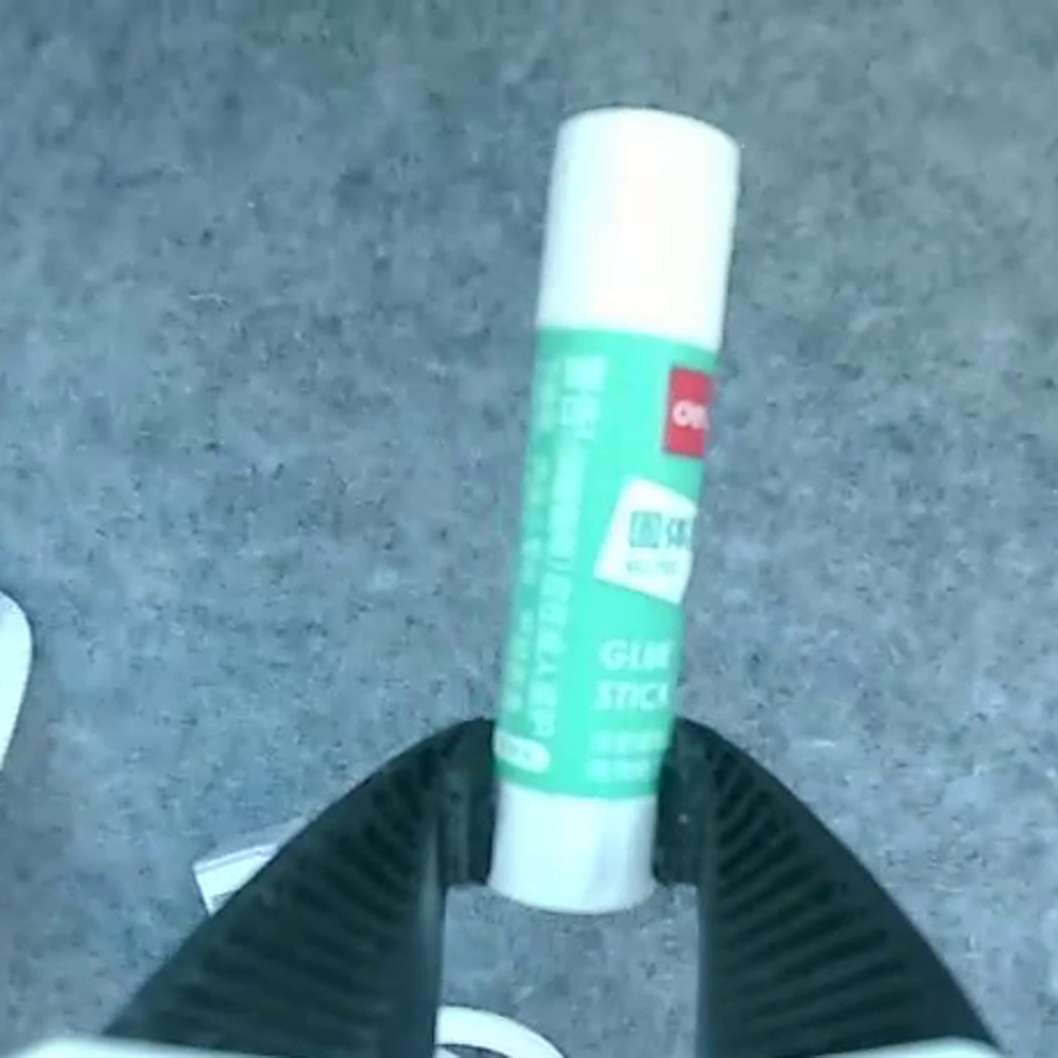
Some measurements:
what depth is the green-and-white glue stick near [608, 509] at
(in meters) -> Around 0.115 m.
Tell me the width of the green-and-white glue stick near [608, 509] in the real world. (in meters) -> It's about 0.020 m across.
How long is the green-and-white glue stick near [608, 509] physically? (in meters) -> Estimated 0.089 m.
